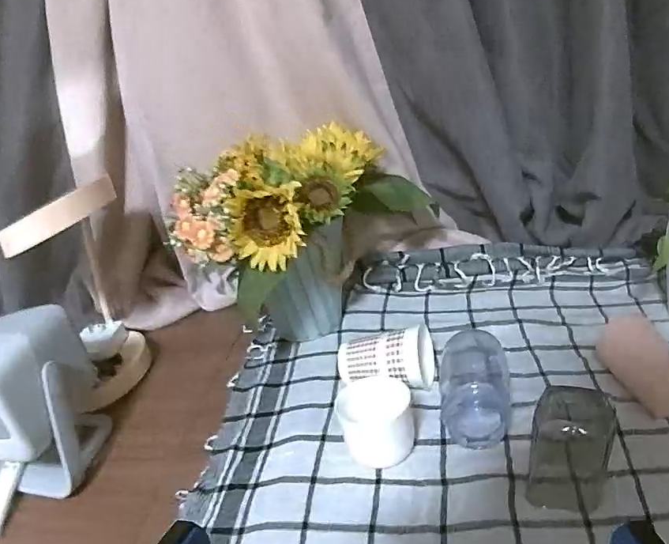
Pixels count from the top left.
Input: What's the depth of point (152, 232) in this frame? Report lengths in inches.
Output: Maybe 32in.
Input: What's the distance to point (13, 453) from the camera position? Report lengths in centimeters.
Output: 41cm from the camera.
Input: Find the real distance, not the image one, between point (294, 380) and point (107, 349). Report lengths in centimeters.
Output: Looks like 31cm.
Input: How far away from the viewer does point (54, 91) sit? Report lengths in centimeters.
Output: Approximately 69cm.
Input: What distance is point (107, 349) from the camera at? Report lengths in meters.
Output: The depth is 0.66m.
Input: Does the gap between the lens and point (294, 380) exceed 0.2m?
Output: yes
